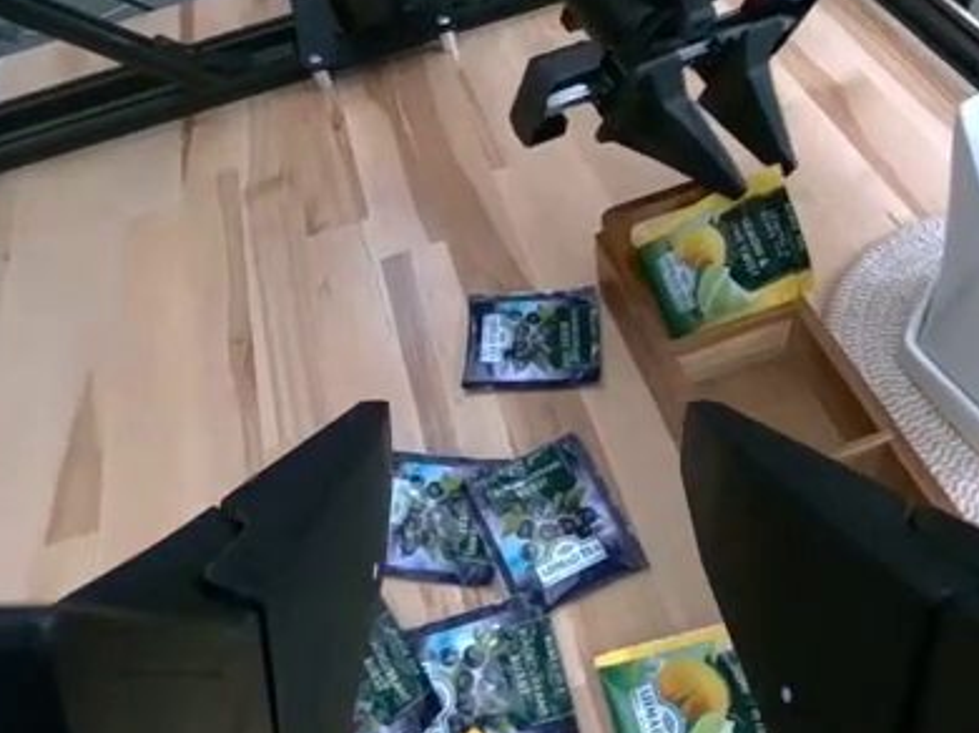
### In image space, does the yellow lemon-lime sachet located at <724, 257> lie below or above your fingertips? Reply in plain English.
In the picture, the yellow lemon-lime sachet located at <724, 257> is above the fingertips.

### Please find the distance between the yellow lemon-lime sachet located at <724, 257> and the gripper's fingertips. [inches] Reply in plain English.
I estimate 12.6 in.

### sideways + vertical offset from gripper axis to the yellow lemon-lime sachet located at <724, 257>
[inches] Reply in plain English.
Go 4.4 in right and 2.7 in down.

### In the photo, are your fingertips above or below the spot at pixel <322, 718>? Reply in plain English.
The fingertips appear above the spot at pixel <322, 718> in the photo.

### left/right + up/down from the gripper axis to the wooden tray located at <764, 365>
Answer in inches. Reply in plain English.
It's 5.3 in right and 4.8 in down in the gripper's frame.

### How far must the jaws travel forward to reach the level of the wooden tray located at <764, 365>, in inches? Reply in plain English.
11.0 in or so.

